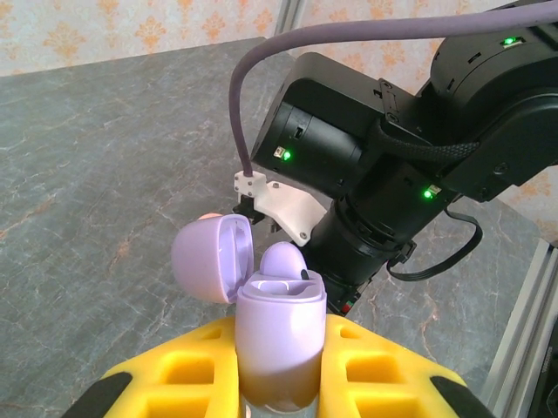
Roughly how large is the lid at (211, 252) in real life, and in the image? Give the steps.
Actual size: about 1.9 cm
Edge pixels: (209, 218), (216, 302)
Size in pixels = sqrt((216 - 209)^2 + (302 - 218)^2) = 84 px
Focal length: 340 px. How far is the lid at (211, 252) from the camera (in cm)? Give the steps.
Distance = focal length * actual size / size in pixels = 340 * 1.9 / 84 = 7.7 cm
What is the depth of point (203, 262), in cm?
7.3
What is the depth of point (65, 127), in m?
0.45
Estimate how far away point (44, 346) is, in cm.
27.9
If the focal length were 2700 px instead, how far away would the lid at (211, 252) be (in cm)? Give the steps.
Distance = focal length * actual size / size in pixels = 2700 * 1.9 / 84 = 61.1 cm
